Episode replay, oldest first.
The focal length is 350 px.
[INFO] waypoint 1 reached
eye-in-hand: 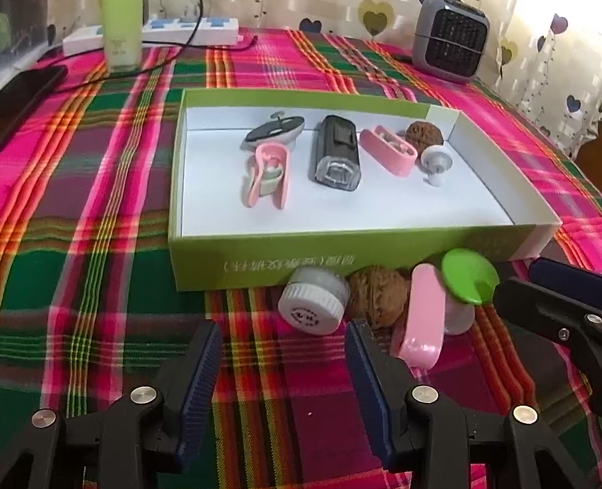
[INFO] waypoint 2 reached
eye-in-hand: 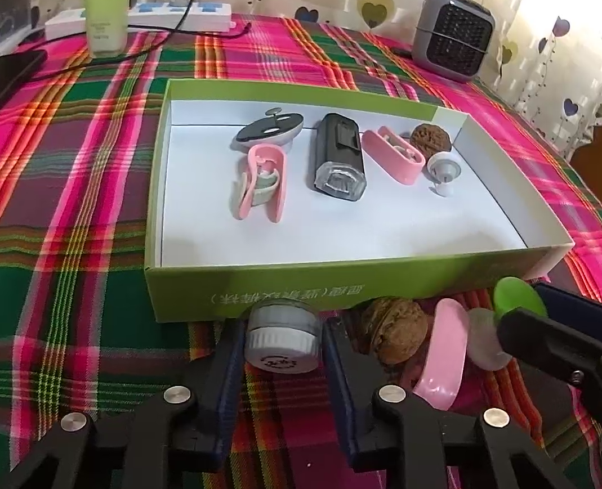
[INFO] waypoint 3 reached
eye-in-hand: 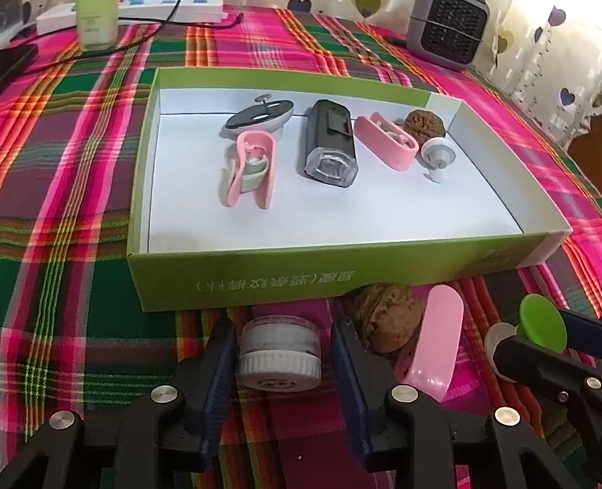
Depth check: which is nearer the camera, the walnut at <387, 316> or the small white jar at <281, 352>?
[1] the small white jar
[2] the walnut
[1] the small white jar
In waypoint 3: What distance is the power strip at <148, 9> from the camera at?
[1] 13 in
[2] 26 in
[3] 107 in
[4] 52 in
[1] 13 in
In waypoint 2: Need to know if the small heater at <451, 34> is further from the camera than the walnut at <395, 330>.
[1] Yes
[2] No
[1] Yes
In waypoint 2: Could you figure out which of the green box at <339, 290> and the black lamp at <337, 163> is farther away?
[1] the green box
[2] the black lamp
[2] the black lamp
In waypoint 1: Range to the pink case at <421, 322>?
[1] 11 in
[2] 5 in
[2] 5 in
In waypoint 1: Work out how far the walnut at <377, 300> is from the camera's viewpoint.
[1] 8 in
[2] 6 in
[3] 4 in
[2] 6 in
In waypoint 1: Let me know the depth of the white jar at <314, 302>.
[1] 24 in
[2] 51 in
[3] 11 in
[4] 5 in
[4] 5 in
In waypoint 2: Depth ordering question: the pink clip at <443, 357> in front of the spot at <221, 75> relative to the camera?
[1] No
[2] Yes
[2] Yes
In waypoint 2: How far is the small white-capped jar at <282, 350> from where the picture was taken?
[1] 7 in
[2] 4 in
[2] 4 in
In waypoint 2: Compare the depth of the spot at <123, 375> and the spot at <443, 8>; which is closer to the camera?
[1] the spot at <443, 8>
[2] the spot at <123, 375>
[2] the spot at <123, 375>
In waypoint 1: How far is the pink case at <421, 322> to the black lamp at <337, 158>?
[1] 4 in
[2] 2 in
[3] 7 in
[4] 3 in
[1] 4 in
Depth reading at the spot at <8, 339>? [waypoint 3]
4 in
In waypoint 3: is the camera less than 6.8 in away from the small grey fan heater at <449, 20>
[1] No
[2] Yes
[1] No
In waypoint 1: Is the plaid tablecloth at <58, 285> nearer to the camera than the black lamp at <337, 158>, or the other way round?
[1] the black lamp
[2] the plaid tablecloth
[2] the plaid tablecloth
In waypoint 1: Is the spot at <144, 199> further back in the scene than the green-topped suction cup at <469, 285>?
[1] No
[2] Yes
[2] Yes
